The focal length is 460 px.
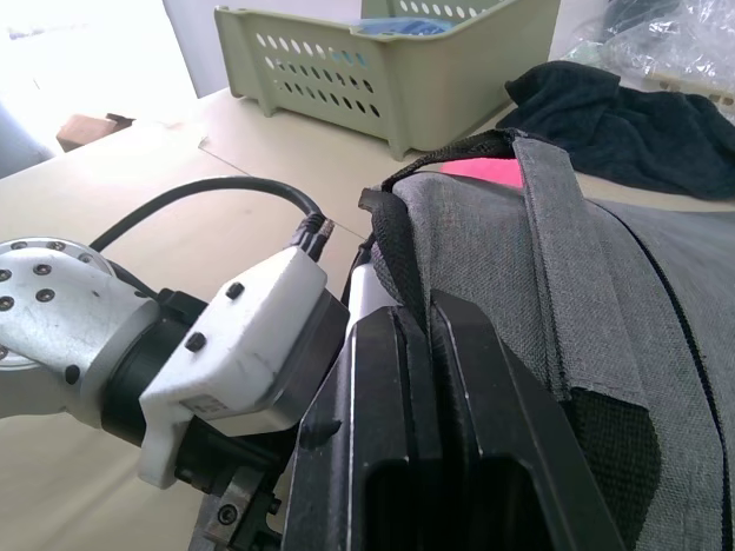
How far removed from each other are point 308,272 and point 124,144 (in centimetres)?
52.6

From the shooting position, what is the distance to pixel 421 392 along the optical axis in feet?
0.216

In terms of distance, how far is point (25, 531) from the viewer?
21.6 cm

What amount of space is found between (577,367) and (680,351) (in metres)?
0.041

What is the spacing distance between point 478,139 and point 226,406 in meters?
0.116

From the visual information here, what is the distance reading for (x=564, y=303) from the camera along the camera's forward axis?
102 millimetres

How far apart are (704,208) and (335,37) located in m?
0.335

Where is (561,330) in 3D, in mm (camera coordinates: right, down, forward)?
(41, 12, 96)

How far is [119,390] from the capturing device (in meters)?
0.158

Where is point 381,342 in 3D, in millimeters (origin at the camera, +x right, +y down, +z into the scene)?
(2, 10, 72)

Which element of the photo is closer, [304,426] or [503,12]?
[304,426]

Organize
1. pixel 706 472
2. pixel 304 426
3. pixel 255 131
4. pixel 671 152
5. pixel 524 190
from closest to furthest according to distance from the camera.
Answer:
pixel 304 426
pixel 706 472
pixel 524 190
pixel 671 152
pixel 255 131

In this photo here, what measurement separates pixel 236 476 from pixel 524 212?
0.401 ft

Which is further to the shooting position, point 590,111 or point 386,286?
point 590,111

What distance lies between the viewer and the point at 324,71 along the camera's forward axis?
440 mm

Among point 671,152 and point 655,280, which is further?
point 671,152

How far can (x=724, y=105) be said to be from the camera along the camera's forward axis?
428 mm

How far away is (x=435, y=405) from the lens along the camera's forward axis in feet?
0.212

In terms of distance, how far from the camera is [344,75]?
423 mm

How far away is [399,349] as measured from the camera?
0.071m

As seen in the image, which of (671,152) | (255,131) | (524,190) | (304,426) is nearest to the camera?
(304,426)

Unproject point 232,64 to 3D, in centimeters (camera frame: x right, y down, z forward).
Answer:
(-15.6, -24.5, 52.8)

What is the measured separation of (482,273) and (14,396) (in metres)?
0.165
